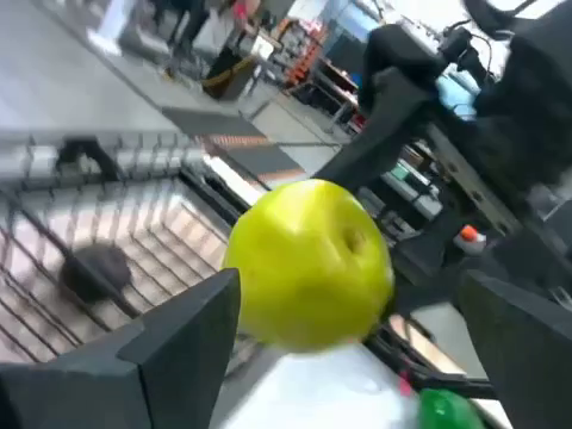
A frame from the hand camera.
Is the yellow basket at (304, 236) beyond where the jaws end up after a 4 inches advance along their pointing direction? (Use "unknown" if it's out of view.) unknown
